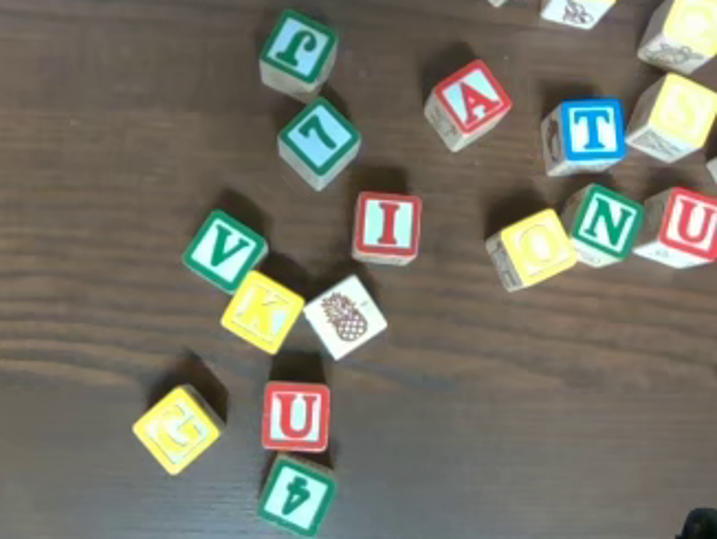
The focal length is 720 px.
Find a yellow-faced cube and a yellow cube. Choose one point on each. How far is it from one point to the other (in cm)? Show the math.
Yellow-faced cube: at (177, 427), depth ≈ 33.3 cm
Yellow cube: at (528, 249), depth ≈ 34.4 cm
Offset in the image plane ≈ 18.7 cm
Depth offset = 34.4 − 33.3 = 1.1 cm
Total distance = √(offset in the image plane² + depth offset²) = √(18.7² + 1.1²) = 18.7 cm
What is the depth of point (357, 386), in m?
0.366
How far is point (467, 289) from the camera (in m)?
0.372
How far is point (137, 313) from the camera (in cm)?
36.5
